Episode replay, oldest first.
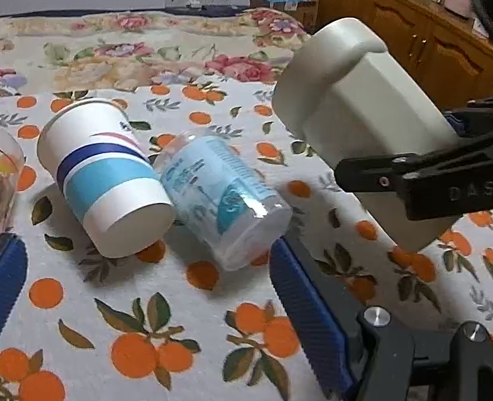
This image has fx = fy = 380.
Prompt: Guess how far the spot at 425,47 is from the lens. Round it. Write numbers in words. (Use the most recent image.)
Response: one hundred thirty-seven centimetres

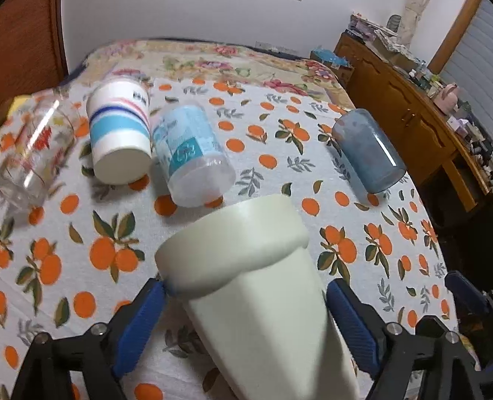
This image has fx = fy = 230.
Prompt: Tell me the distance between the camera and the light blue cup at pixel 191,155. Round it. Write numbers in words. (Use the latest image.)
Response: sixteen centimetres

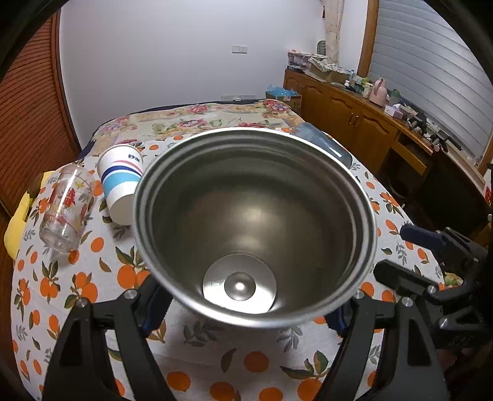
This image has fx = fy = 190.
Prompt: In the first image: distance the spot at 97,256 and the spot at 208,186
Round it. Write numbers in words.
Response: eight centimetres

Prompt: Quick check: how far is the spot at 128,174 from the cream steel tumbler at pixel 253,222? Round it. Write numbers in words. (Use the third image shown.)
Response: fifteen centimetres

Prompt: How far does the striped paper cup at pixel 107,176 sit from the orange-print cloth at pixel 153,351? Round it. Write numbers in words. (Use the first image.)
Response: ten centimetres

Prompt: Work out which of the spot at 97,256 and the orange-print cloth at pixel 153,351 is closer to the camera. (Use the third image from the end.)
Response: the orange-print cloth at pixel 153,351

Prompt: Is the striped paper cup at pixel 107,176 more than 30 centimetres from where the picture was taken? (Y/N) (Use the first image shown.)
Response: N

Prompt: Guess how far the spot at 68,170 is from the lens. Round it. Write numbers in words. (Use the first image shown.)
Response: twenty centimetres

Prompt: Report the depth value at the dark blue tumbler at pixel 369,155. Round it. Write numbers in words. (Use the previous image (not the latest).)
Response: twenty-four centimetres

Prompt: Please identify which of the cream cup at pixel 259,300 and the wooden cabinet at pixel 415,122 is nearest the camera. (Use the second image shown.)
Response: the cream cup

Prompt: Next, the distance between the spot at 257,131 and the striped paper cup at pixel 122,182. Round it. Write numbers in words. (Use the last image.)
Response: sixteen centimetres

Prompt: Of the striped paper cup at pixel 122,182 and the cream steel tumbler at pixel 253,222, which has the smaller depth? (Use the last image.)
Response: the cream steel tumbler

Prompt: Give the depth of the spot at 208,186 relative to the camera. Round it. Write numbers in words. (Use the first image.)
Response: twenty-two centimetres

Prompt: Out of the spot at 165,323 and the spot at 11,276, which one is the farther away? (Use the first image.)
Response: the spot at 165,323

